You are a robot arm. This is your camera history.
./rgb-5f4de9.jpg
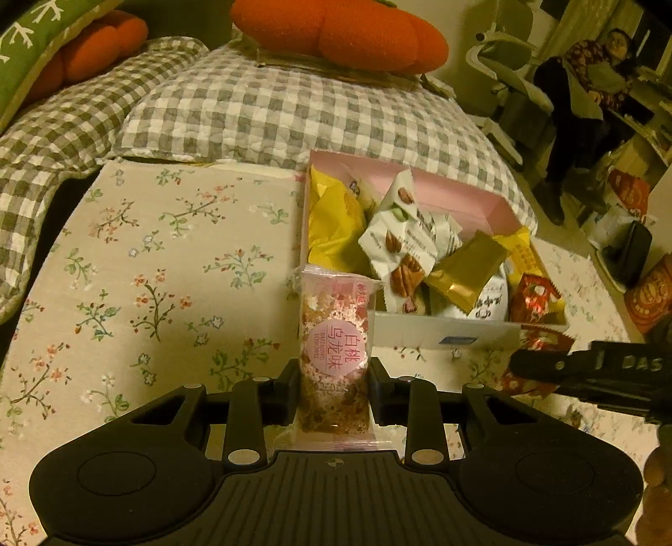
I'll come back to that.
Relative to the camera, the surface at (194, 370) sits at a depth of 7.4 inches.
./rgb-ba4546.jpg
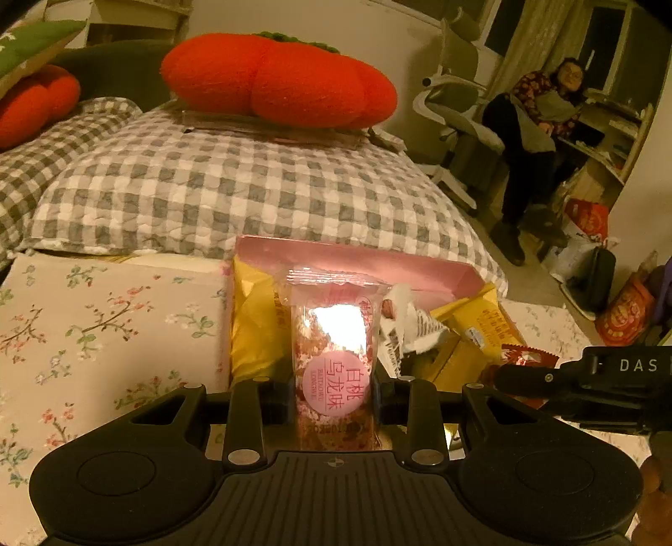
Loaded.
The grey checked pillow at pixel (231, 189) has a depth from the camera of 10.7 inches.
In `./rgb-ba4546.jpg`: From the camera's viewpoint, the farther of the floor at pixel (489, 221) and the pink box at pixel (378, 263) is the floor.
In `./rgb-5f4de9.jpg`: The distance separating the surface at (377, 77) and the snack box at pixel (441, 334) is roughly 16.0 inches.
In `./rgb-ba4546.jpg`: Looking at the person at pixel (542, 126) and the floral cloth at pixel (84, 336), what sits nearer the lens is the floral cloth.
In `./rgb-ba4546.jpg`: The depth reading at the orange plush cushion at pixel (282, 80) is 11.4 inches.
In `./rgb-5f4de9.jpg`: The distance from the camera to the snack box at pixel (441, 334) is 8.8 inches.
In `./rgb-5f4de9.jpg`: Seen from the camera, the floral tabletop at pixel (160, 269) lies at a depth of 8.7 inches.
